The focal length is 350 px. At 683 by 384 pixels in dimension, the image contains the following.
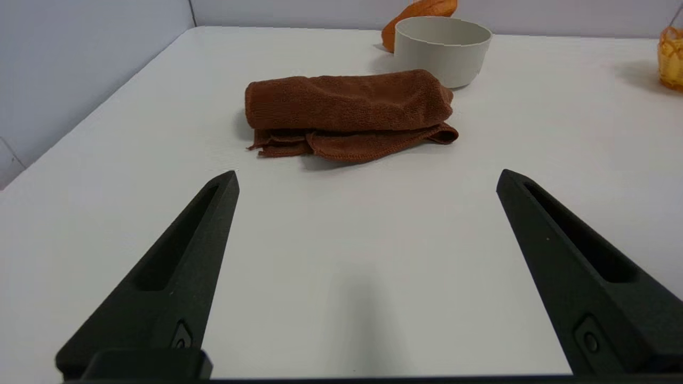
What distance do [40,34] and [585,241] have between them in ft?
1.421

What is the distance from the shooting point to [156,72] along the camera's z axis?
1.445ft

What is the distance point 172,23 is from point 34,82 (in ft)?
0.892

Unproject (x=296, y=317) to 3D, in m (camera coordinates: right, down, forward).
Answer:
(-0.028, 0.067, 0.191)

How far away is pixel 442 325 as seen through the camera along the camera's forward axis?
0.621ft

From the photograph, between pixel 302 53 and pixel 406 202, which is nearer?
pixel 406 202

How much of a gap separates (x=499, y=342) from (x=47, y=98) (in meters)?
0.421

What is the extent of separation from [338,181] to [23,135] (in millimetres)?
278

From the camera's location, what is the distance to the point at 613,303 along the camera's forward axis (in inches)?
2.73

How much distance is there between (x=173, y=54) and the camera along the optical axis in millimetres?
492

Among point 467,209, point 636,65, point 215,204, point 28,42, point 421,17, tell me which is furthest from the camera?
point 636,65

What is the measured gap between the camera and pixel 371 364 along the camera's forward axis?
0.173 meters

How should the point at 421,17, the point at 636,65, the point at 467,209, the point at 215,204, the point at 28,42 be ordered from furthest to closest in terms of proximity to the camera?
1. the point at 636,65
2. the point at 421,17
3. the point at 28,42
4. the point at 467,209
5. the point at 215,204

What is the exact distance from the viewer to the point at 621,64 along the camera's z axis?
49.8 centimetres

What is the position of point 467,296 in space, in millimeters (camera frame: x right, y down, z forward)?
(71, 59, 203)

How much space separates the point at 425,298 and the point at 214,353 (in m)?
0.119

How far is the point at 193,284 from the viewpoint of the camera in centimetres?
8.2

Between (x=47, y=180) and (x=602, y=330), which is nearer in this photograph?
(x=602, y=330)

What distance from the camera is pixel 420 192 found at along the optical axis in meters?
0.273

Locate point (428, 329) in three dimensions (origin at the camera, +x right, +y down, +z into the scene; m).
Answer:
(0.045, 0.073, 0.187)

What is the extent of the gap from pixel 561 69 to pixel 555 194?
301 millimetres

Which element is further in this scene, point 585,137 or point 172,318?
point 585,137

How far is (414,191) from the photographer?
27.3cm
